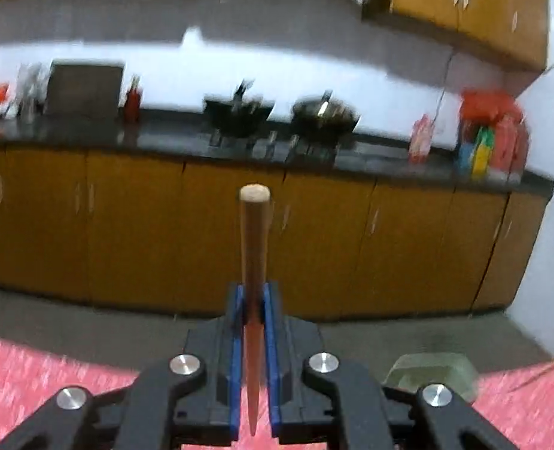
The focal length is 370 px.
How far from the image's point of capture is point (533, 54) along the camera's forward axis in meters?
1.577

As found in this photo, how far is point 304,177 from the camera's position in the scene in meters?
1.404

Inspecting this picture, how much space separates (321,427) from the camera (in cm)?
7.1

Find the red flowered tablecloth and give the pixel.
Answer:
(27, 405)

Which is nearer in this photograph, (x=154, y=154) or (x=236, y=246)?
(x=154, y=154)

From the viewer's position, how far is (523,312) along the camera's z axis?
5.938ft

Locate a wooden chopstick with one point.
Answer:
(254,242)

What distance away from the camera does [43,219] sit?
128.2 centimetres

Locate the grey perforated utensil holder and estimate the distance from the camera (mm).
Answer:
[430,368], 348 mm

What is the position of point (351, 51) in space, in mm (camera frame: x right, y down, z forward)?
(414, -926, 1798)

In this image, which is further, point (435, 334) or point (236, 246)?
point (435, 334)

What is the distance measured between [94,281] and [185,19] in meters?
1.338

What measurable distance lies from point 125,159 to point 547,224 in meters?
2.170

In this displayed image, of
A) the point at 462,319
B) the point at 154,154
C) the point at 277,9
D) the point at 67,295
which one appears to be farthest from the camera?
the point at 462,319

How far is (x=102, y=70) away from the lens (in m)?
1.585

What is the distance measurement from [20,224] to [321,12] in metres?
1.792

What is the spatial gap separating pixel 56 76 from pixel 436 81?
2130mm

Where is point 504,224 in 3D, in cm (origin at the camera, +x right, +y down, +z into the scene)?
(119.1, 1.4, 166.3)

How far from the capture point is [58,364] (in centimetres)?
41.6

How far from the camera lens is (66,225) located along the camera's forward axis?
51.67 inches
